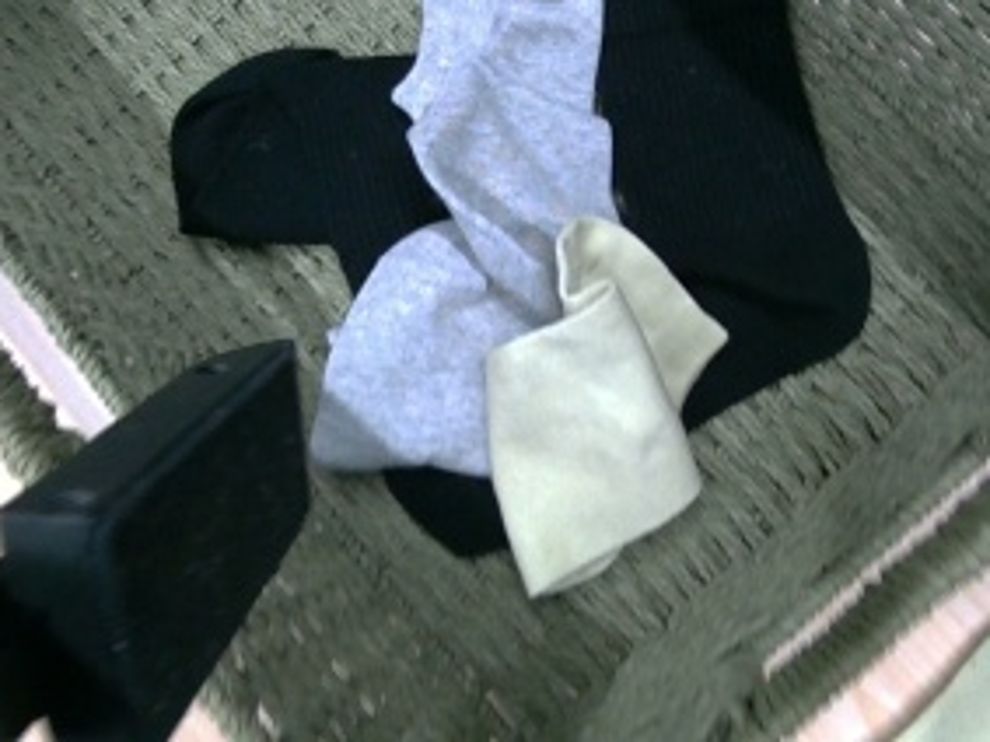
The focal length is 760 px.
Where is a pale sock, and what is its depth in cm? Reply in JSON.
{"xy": [589, 383], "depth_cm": 23.1}
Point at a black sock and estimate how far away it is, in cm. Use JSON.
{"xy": [292, 159], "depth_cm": 27.4}
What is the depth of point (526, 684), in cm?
26.4
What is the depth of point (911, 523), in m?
0.192
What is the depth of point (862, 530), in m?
0.202
